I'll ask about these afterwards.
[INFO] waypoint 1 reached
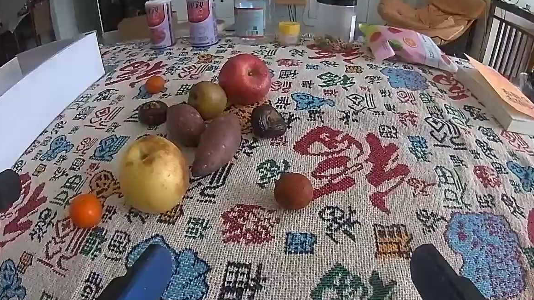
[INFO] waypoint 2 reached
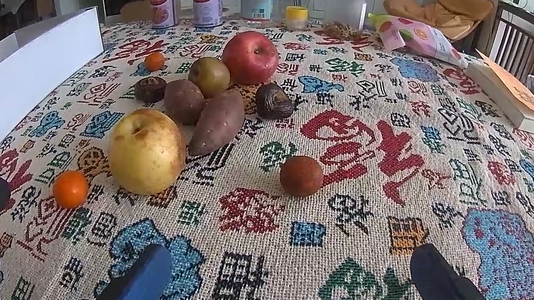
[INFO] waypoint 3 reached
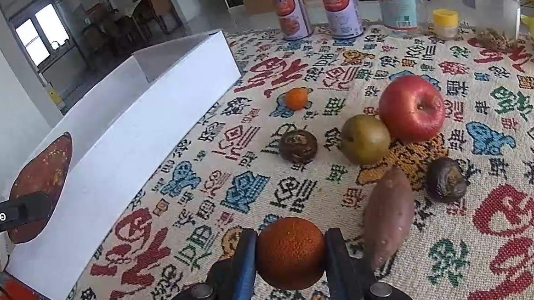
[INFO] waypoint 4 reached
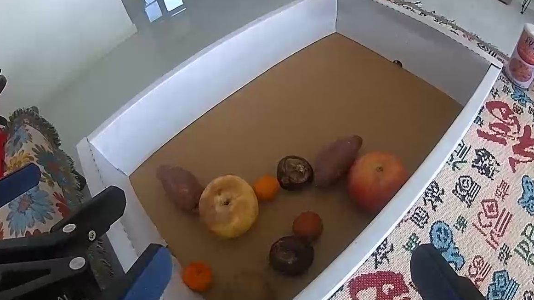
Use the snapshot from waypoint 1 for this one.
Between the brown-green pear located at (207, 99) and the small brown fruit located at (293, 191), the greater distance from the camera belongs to the brown-green pear.
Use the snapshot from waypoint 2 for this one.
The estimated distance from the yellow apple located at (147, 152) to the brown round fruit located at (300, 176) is 109 mm.
